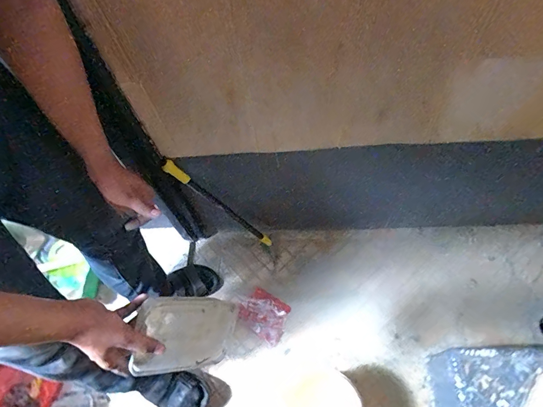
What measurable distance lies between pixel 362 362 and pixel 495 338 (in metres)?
0.421

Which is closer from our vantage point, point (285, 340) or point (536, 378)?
point (536, 378)

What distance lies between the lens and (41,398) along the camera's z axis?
1.058 m

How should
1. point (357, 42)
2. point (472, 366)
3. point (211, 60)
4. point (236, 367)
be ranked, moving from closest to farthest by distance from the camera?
point (357, 42)
point (211, 60)
point (472, 366)
point (236, 367)

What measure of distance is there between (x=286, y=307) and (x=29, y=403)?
2.748 ft

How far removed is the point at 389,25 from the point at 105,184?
0.503m

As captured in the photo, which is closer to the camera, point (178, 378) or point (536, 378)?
point (536, 378)

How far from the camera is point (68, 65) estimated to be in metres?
0.504

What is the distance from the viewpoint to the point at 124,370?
1.734 ft

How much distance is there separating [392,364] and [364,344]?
0.096 metres

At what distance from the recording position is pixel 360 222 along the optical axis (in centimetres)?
124.4

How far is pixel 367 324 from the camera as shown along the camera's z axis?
1.149m

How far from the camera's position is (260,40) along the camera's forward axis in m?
0.589

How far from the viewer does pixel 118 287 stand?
963 mm

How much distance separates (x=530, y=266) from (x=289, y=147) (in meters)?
0.997

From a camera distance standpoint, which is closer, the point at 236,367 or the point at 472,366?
the point at 472,366

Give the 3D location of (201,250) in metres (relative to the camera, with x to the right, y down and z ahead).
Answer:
(-0.260, 0.177, 1.289)

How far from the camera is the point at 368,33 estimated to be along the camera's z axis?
1.706ft

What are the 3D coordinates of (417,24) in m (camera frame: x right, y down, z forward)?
(0.192, -0.235, 0.454)

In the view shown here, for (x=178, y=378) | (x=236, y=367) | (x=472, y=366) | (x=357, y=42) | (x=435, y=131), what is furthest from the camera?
(x=236, y=367)

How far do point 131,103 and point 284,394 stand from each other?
0.911 meters

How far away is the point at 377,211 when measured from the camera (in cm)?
118.6

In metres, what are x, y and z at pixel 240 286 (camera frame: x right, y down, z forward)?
(-0.111, 0.299, 1.243)
